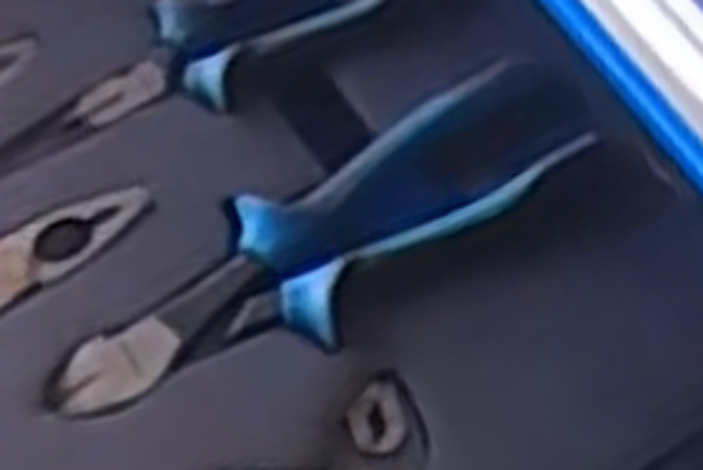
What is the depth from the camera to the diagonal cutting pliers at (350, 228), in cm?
62.6
